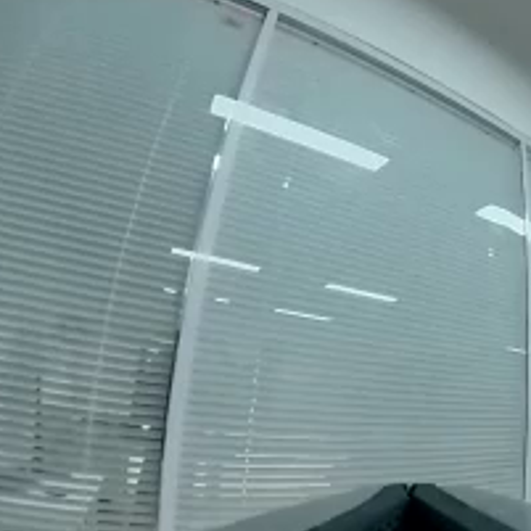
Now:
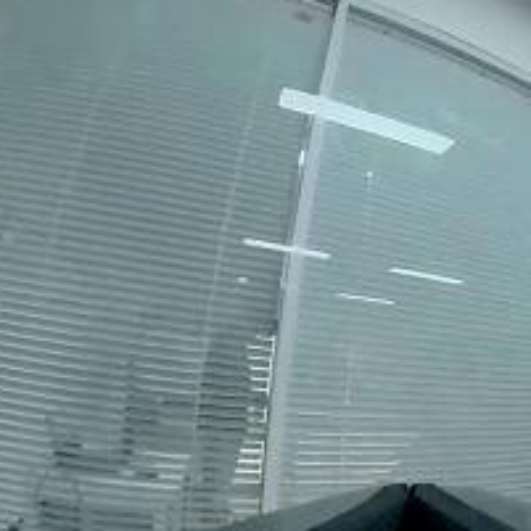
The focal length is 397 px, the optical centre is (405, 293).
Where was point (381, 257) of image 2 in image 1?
[297, 272]
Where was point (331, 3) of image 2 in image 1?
[261, 11]
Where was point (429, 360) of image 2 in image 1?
[344, 378]
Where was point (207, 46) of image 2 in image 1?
[132, 48]
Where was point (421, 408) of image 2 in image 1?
[335, 427]
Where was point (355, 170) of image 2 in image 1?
[274, 182]
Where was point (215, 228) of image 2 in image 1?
[123, 236]
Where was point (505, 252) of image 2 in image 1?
[427, 270]
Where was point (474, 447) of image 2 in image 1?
[391, 468]
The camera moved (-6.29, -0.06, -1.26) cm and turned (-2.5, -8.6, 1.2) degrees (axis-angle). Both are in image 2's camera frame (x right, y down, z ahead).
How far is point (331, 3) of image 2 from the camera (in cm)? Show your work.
Same point in image 1: (261, 11)
Lens distortion: too large to triangulate
Depth ≈ 108.7 cm
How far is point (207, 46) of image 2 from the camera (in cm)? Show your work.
Same point in image 1: (132, 48)
Lens distortion: too large to triangulate
Depth ≈ 89.0 cm
